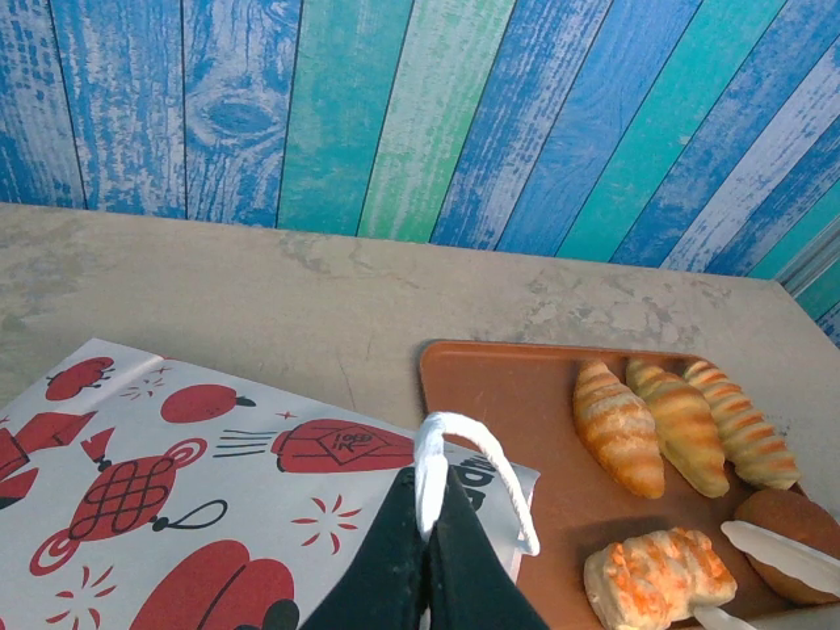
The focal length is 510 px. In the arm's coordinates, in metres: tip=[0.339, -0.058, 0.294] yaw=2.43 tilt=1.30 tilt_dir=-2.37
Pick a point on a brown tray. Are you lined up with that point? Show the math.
Brown tray: at (508, 386)
Spot straight below the gripper: below the image
Gap right in the image ≈ 0.165 m
Gap up in the image ≈ 0.270 m
Image right, in the arm's axes = (cos(yaw), sin(yaw)) = (cos(2.43), sin(2.43)) = (-0.757, 0.653)
Image up, in the arm's axes = (-sin(yaw), cos(yaw)) = (-0.653, -0.757)
Move = gap right · image right + gap up · image up = 0.165 · (-0.757, 0.653) + 0.270 · (-0.653, -0.757) = (-0.301, -0.097) m
Target = tip + move = (0.339, -0.058) + (-0.301, -0.097) = (0.038, -0.155) m
Length of the move = √((-0.301)² + (-0.097)²) = 0.316 m
Lined up (within 0.02 m)? 0.316 ≥ 0.02, so no
